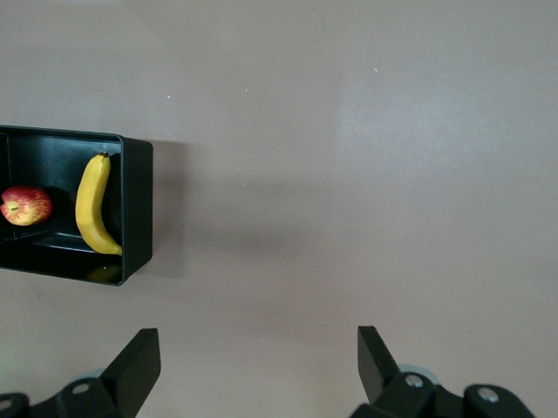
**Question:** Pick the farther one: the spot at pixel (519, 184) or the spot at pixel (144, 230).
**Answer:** The spot at pixel (144, 230)

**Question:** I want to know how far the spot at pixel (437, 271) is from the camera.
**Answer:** 54.9 cm

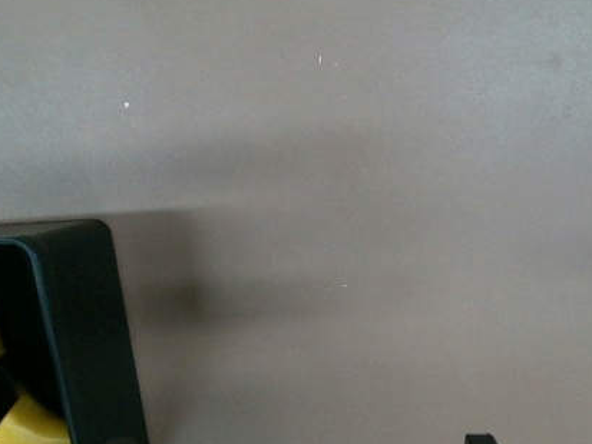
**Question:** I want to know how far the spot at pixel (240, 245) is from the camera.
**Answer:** 40.4 cm

